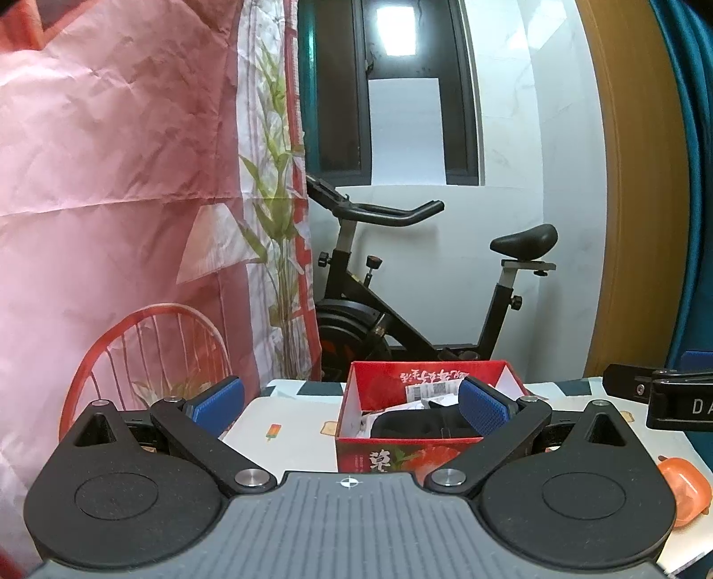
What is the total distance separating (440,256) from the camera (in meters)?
1.327

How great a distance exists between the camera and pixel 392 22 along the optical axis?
119.2 cm

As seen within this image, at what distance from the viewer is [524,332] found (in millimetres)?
1343

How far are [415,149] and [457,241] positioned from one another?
45.6cm

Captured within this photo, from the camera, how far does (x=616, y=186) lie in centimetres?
60.4

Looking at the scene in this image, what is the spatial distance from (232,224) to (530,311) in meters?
1.262

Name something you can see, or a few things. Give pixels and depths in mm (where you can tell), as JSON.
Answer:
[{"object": "red cardboard box", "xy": [401, 454], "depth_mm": 402}, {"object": "exercise bike", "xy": [394, 320], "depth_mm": 1157}, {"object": "pink patterned curtain", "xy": [112, 201], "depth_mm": 304}, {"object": "white table", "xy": [294, 432], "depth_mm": 602}, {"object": "orange case", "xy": [684, 490]}]

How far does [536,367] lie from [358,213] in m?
1.026

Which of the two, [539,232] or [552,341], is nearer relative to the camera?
[539,232]

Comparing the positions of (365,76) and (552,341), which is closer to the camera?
(552,341)

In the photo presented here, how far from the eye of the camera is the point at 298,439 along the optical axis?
58.1 centimetres

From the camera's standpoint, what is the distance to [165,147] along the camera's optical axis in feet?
1.261

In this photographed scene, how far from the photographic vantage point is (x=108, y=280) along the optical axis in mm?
311

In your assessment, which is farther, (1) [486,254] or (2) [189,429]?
(1) [486,254]

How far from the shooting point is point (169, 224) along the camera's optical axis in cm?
41.8

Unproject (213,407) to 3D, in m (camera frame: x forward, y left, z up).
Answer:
(0.108, 0.049, -0.038)

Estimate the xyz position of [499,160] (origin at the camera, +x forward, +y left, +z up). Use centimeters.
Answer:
(117.1, -60.7, 56.8)

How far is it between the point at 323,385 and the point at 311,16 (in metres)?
1.813
